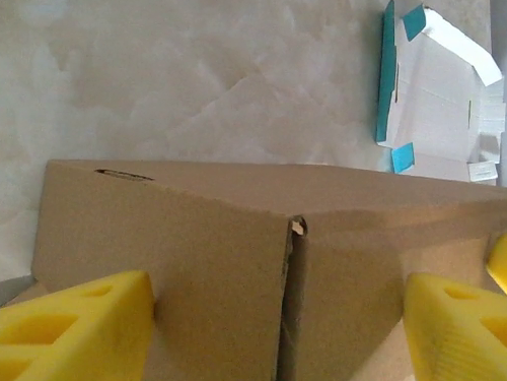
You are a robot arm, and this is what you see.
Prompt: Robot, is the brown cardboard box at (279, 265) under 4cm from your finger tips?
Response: yes

